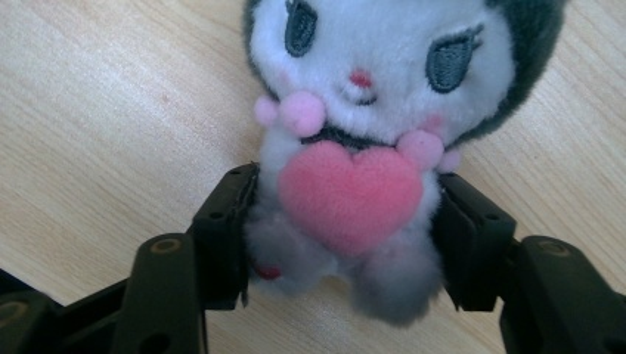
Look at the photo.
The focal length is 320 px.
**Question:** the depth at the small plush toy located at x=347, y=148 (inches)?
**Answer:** 2.6 in from the camera.

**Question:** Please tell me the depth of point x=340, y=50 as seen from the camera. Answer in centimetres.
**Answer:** It's about 6.1 cm away.

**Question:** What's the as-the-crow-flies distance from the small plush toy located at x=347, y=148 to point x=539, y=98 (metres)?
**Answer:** ~0.087 m

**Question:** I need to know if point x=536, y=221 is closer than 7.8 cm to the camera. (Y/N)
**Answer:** N.

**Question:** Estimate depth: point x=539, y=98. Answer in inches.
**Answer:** Around 4.4 in.

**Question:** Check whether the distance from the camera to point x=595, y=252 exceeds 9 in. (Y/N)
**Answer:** N.

